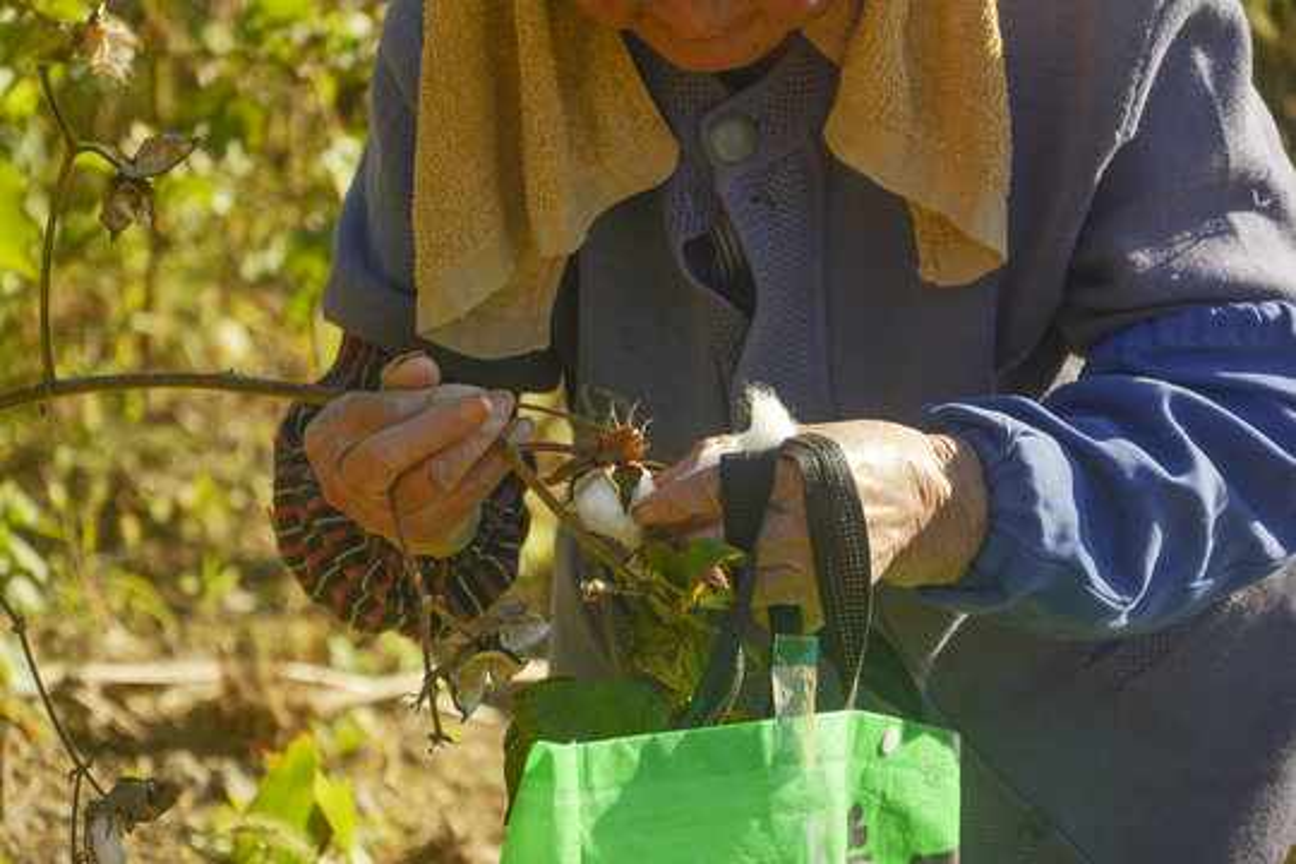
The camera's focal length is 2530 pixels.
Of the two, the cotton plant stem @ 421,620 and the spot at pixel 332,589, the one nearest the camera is the cotton plant stem @ 421,620.
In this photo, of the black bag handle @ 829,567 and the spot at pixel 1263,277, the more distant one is the spot at pixel 1263,277.
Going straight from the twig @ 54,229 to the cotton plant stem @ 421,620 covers 0.25m.
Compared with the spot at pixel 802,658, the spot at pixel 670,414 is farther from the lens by 0.35m.
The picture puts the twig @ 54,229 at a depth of 1.17m.
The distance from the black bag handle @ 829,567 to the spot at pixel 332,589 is 0.41m.
